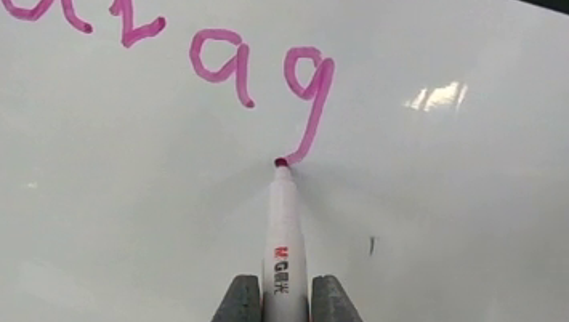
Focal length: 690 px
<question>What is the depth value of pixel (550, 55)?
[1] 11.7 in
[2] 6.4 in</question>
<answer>2</answer>
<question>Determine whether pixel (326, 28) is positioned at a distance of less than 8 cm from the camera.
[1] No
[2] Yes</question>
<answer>1</answer>
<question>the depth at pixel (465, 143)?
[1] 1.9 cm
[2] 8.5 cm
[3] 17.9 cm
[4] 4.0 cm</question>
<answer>3</answer>
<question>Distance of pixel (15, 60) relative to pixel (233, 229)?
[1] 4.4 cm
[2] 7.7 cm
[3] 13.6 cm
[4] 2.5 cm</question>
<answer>2</answer>
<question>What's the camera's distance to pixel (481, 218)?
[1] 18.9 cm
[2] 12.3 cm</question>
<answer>1</answer>
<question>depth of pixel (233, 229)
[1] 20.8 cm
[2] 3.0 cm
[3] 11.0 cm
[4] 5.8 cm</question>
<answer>1</answer>
